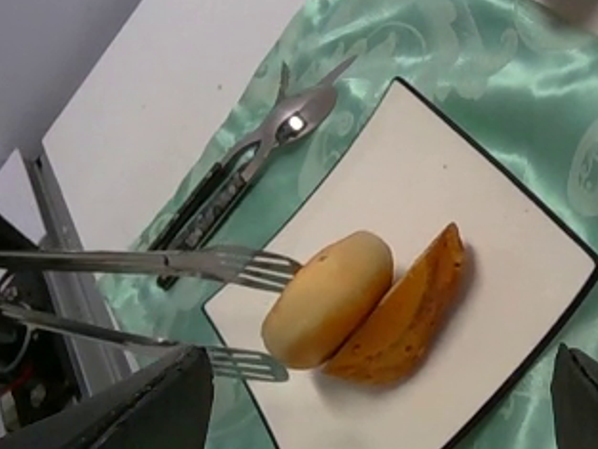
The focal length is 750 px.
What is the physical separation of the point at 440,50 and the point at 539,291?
0.20 metres

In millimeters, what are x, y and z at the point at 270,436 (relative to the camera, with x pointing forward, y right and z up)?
(461, -17, -131)

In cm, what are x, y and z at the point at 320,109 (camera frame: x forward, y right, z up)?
(57.3, 1.7, 8.5)

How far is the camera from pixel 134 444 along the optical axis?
10.7 cm

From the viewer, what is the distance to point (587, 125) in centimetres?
39.3

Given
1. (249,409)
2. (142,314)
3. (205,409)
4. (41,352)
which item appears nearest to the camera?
(205,409)

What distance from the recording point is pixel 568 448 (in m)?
0.13

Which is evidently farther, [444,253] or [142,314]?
[142,314]

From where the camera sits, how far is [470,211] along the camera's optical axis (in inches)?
16.59

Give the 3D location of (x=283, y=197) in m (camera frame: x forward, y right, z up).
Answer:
(0.567, -0.010, 0.019)

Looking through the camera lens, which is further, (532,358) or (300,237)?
(300,237)

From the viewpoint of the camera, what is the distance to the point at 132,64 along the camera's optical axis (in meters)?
0.84

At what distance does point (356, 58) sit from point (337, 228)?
0.15 metres

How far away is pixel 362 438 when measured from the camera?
1.352 feet

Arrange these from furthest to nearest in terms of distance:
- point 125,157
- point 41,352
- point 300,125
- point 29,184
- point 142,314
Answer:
point 29,184, point 125,157, point 41,352, point 142,314, point 300,125

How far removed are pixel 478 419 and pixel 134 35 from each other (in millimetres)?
639

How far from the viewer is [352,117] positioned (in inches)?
21.37

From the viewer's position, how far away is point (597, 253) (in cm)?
36.4

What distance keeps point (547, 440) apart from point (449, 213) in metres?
0.15

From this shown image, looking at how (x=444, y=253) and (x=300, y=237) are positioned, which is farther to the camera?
(x=300, y=237)

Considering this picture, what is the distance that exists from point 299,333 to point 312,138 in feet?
0.71

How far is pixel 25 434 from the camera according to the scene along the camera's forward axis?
0.327 ft

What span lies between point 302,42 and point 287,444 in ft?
1.07
